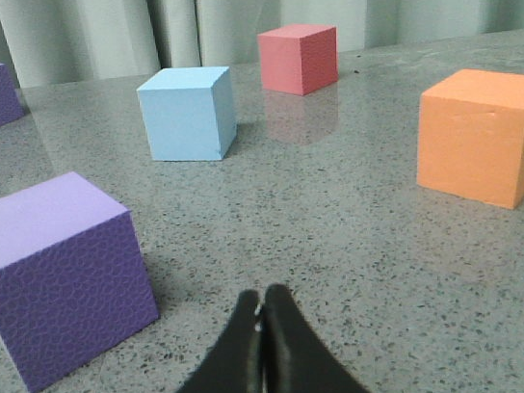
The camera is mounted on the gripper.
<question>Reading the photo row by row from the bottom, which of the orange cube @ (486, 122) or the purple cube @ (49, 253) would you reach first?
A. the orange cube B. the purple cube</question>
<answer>B</answer>
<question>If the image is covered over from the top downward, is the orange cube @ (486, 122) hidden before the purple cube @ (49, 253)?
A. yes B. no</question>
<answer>A</answer>
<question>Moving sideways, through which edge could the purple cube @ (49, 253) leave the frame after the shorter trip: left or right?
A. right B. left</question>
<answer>B</answer>
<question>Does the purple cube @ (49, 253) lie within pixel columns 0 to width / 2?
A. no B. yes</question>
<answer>B</answer>
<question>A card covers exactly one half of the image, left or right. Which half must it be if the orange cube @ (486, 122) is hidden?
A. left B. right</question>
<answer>B</answer>
